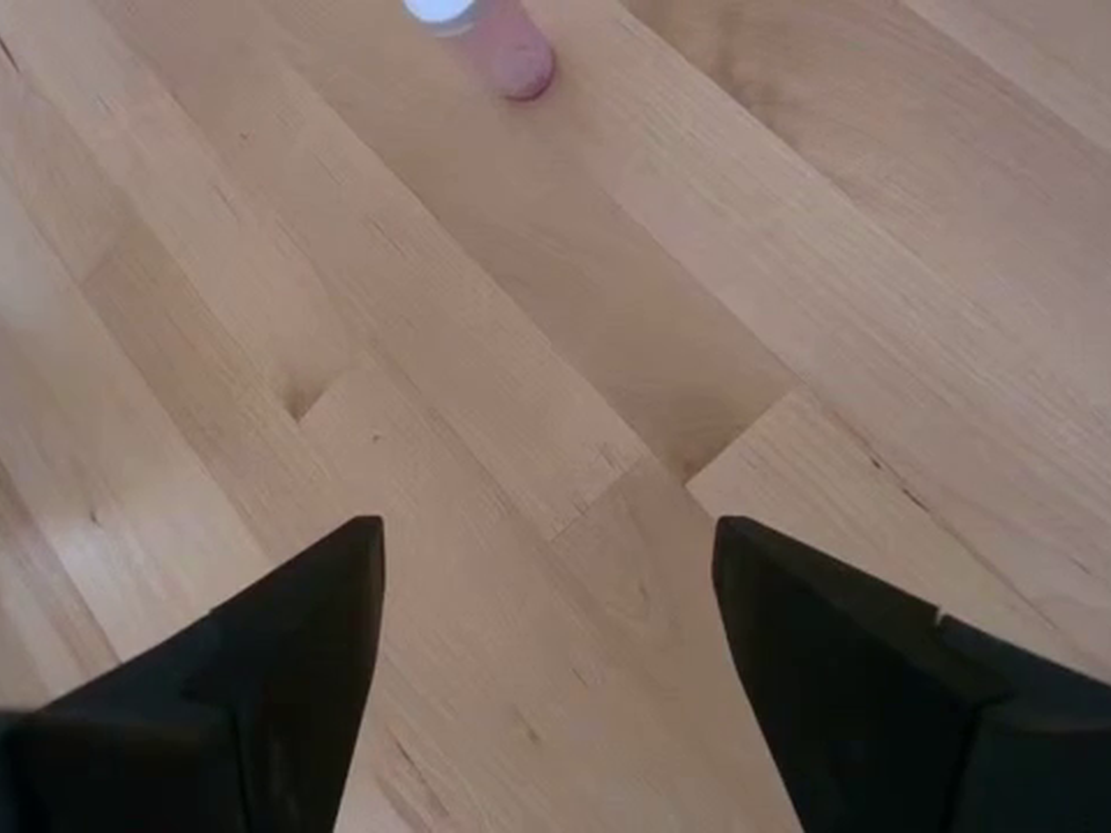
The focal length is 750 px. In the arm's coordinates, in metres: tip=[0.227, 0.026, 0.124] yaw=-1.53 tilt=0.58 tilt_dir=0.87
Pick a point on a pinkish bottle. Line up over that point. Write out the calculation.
Pinkish bottle: pixel (508, 45)
Going straight down, the gripper lands at: (713, 483)
Error right in the image ≈ -0.054 m
Error up in the image ≈ 0.131 m
Image right, in the arm's axes = (cos(yaw), sin(yaw)) = (cos(-1.53), sin(-1.53)) = (0.041, -0.999)
Image up, in the arm's axes = (-sin(yaw), cos(yaw)) = (0.999, 0.041)
Move = error right × image right + error up × image up = -0.054 × (0.041, -0.999) + 0.131 × (0.999, 0.041) = (0.129, 0.059) m
New position = tip + move = (0.227, 0.026) + (0.129, 0.059) = (0.356, 0.085) m
Distance to move = √(0.129² + 0.059²) = 0.142 m
Lined up to begin with (within 0.02 m)? 0.142 ≥ 0.02, so no
